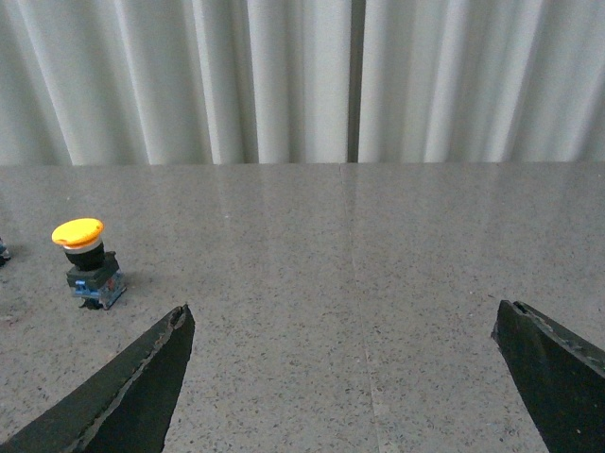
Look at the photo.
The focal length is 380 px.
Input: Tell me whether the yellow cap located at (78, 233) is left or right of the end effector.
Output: left
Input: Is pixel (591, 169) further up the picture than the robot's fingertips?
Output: Yes.
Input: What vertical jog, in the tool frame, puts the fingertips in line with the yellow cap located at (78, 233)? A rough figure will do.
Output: Shift 9 centimetres down.
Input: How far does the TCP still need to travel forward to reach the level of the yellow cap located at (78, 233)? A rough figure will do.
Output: About 19 centimetres along the axis.
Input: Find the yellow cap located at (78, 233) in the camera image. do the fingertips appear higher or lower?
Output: In the camera image, the fingertips appear lower than the yellow cap located at (78, 233).
